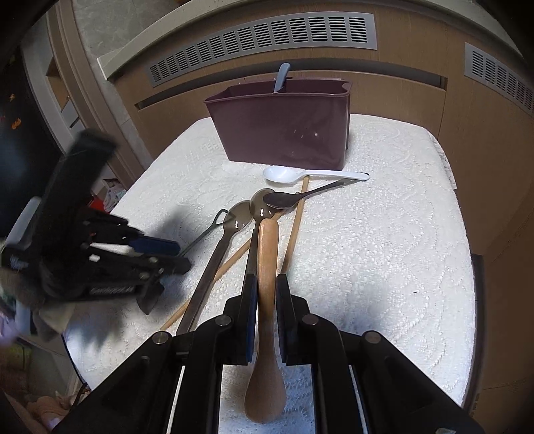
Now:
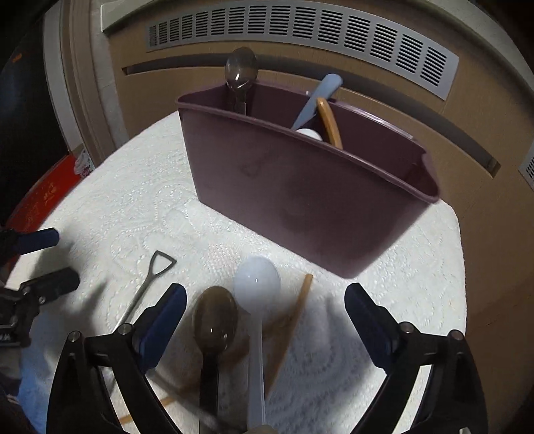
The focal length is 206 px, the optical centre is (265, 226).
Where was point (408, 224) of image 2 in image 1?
[341, 115]
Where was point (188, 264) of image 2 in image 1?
[232, 188]
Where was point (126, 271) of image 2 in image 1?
[190, 206]
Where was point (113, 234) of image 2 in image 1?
[175, 194]
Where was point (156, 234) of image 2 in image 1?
[206, 183]
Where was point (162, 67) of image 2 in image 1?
[170, 95]
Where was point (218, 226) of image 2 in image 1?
[245, 168]
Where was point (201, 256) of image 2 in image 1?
[239, 183]
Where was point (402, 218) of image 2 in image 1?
[333, 112]
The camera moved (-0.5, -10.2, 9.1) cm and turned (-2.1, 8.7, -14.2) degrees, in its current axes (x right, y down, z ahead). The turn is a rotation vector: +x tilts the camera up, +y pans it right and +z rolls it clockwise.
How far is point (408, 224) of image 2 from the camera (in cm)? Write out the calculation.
Same point in image 1: (341, 115)
Lens distortion: too large to triangulate
Depth by eye ~ 9.8 cm
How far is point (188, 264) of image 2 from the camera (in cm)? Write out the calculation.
Same point in image 1: (232, 188)
Lens distortion: small
With the camera's turn undone = (232, 188) rotated by (2.1, -8.7, 14.2) degrees = (211, 168)
Disparity in y = 168 - 264 = -96 px
Pixels from centre = 168 - 226 = -58 px
Depth = (focal length * move down - pixels from centre * move ahead) / disparity = (206 * (-10.2) - (-58) * 9.1) / (-96) = (-2101.2 - (-527.8)) / (-96) = -1573.4 / (-96) = 16.4 cm
